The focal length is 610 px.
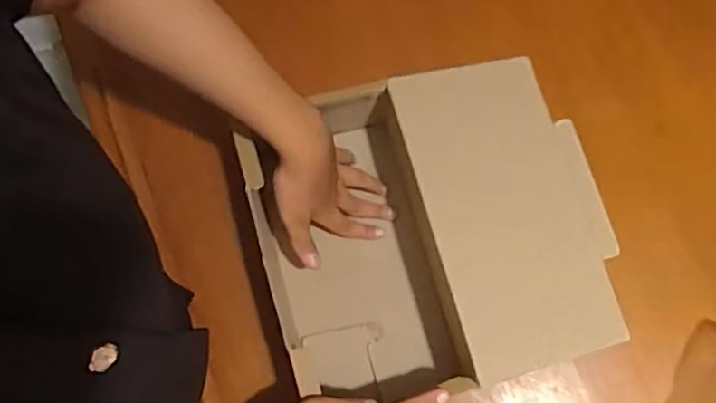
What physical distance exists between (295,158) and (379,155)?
0.149 meters

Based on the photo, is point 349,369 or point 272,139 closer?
point 272,139

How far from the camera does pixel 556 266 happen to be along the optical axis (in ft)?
1.647

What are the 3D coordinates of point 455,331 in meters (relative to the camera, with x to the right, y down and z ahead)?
(0.080, 0.106, 0.486)

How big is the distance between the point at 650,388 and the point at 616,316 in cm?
12.1

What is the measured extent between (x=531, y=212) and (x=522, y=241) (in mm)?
27

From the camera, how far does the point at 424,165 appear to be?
52.6cm

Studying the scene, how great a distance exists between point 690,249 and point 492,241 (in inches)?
8.76

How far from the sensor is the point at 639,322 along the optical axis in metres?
0.565

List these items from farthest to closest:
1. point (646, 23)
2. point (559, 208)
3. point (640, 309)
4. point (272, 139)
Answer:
point (646, 23)
point (640, 309)
point (559, 208)
point (272, 139)

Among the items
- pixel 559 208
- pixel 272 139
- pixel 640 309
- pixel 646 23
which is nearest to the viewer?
pixel 272 139

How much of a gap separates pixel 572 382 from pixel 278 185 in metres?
0.326

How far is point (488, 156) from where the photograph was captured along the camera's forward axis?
52.6 centimetres

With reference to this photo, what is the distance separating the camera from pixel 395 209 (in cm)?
58.9

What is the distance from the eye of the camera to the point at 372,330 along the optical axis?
565 mm

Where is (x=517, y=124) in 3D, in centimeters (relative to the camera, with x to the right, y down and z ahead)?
(14.1, -6.8, 52.8)

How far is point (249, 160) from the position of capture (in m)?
0.509

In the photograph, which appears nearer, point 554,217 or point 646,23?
point 554,217

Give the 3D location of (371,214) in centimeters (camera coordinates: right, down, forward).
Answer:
(1.4, 1.2, 58.5)

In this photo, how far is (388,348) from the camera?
0.559 meters

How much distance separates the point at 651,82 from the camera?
2.049 ft

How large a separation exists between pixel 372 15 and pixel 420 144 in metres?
0.201

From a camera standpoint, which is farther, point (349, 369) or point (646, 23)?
point (646, 23)
